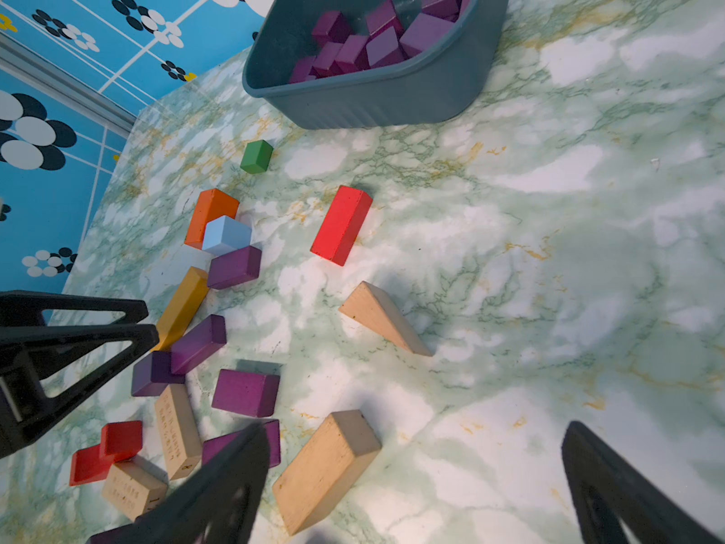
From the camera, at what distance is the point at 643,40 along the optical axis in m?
0.172

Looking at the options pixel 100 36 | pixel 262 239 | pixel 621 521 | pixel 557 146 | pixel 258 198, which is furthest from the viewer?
pixel 100 36

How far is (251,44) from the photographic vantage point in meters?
0.509

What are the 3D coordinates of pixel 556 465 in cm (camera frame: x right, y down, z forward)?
(9.7, 9.0, 14.1)

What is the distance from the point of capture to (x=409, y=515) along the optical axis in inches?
6.82

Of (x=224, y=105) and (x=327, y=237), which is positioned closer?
(x=327, y=237)

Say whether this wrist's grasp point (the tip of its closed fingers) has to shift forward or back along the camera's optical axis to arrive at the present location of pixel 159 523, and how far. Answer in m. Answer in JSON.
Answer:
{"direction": "back", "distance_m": 0.023}

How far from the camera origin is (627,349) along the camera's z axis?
0.136 meters

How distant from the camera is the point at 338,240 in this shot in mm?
247

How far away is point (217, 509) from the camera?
8.1 centimetres

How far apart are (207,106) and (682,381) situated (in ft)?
2.040

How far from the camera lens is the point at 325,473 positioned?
17.7 cm

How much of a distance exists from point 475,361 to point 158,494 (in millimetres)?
295

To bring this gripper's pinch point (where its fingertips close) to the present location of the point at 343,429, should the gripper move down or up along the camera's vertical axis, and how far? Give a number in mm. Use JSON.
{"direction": "down", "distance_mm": 38}

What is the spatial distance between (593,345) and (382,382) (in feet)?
0.417

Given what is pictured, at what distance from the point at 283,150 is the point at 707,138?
0.354 meters

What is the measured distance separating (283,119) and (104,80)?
20.13 inches

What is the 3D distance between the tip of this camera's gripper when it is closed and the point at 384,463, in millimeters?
113

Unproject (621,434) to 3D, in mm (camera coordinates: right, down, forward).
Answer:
(123, 73, 129)

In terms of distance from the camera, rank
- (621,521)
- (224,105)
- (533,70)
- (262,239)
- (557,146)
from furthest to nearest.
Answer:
1. (224,105)
2. (262,239)
3. (533,70)
4. (557,146)
5. (621,521)

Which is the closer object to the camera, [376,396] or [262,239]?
[376,396]

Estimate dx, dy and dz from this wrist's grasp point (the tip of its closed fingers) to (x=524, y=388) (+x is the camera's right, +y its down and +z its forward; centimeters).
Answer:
(7.5, 1.1, 6.3)

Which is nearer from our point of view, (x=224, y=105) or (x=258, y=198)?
(x=258, y=198)

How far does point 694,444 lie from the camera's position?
11.4 centimetres

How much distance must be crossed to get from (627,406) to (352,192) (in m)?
0.219

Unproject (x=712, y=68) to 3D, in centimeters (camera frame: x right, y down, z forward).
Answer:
(20.3, -11.1, 14.6)

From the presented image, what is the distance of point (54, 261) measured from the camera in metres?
0.649
